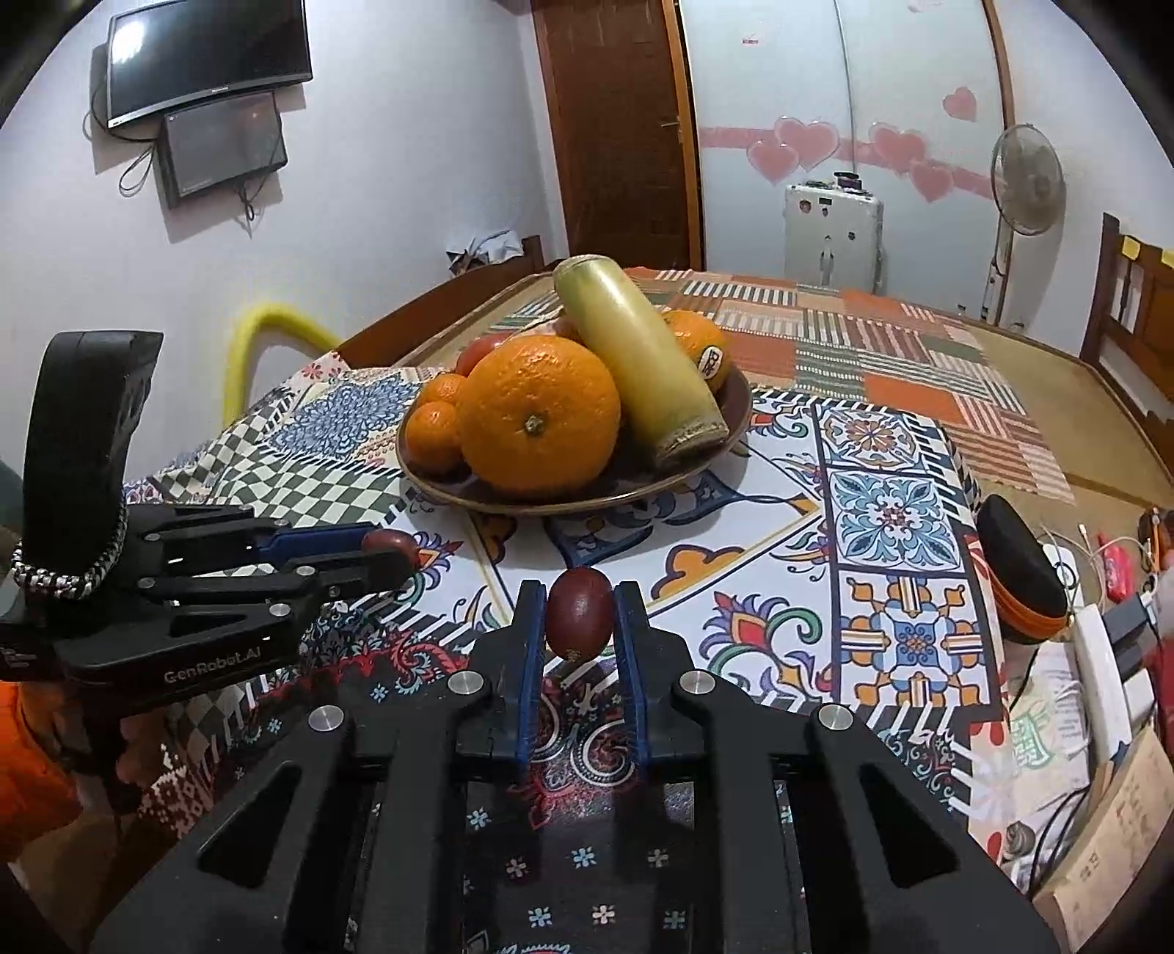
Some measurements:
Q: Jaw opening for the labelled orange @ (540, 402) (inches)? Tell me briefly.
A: The labelled orange @ (540, 402) has a width of 2.4 inches.
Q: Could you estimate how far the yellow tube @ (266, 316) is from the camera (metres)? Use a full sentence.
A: The camera is separated from the yellow tube @ (266, 316) by 1.067 metres.
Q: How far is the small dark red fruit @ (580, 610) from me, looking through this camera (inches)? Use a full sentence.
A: The z-distance from the camera to the small dark red fruit @ (580, 610) is 4.7 inches.
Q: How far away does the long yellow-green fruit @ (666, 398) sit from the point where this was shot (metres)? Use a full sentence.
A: Seen from the camera, the long yellow-green fruit @ (666, 398) lies at a depth of 0.173 metres.
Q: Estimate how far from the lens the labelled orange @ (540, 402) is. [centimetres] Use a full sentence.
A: The distance between the lens and the labelled orange @ (540, 402) is 15.9 centimetres.
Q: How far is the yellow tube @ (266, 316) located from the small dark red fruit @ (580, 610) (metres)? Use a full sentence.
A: In the real scene, the yellow tube @ (266, 316) and the small dark red fruit @ (580, 610) are separated by 1.432 metres, point to point.
